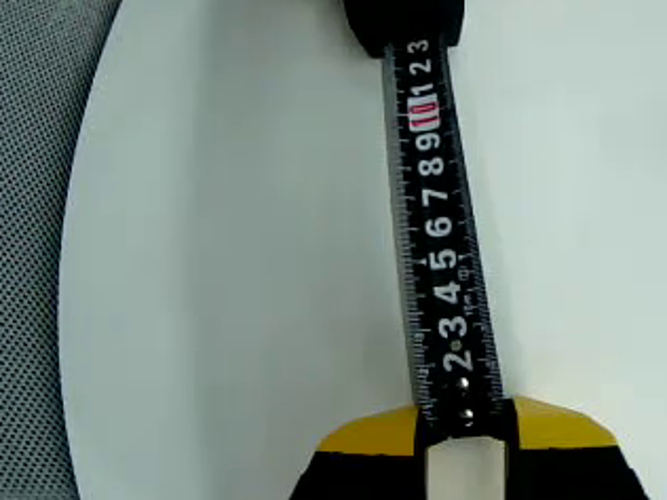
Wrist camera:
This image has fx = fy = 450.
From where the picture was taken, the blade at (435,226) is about 5.0 inches away.
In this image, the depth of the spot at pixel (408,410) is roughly 4.3 inches.
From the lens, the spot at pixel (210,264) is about 6.6 inches away.
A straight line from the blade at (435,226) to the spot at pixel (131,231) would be 5.3 inches long.
